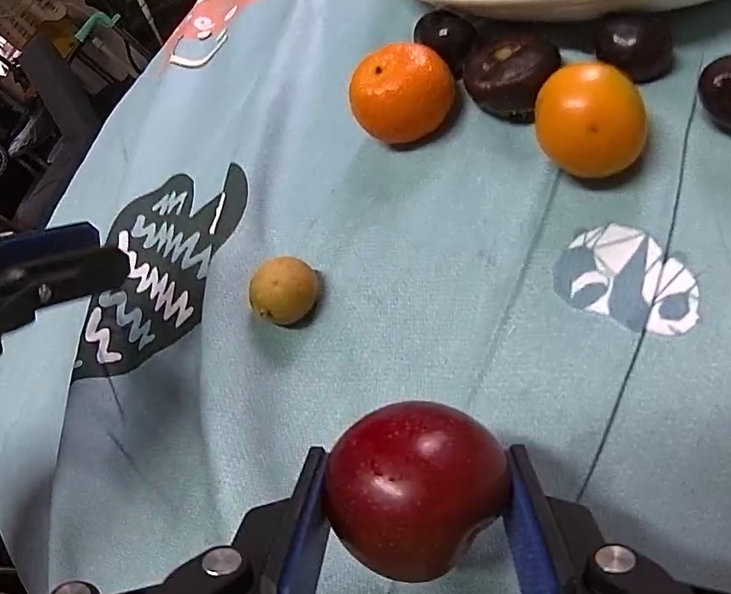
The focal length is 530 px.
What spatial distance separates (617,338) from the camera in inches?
5.40

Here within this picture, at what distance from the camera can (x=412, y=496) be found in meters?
0.09

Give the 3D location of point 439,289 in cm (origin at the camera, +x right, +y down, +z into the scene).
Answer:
(2.5, -0.3, 17.7)

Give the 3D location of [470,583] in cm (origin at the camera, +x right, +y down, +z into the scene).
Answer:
(2.7, 7.8, 12.6)

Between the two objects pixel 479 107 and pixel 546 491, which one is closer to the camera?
pixel 546 491

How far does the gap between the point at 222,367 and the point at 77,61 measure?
3.15 m

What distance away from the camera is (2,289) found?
151 mm

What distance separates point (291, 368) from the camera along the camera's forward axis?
19.6cm

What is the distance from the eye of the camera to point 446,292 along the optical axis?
17.6 centimetres

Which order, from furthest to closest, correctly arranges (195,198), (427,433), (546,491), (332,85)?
(195,198) > (332,85) > (546,491) > (427,433)

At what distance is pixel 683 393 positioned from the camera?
0.393 feet

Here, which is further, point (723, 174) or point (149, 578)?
point (149, 578)

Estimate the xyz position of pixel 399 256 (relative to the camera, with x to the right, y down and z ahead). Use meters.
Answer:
(0.012, -0.015, 0.193)

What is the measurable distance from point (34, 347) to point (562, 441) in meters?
0.38

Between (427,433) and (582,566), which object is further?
(427,433)

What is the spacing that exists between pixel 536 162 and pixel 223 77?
0.896 feet

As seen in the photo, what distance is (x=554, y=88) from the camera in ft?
0.50

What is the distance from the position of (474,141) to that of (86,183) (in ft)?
1.23

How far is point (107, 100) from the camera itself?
2578mm

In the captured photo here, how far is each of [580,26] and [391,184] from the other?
110mm

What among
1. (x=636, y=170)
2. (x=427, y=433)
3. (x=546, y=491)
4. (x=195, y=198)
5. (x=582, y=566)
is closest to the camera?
(x=582, y=566)

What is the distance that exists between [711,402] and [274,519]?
0.11 metres

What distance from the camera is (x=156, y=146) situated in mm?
364
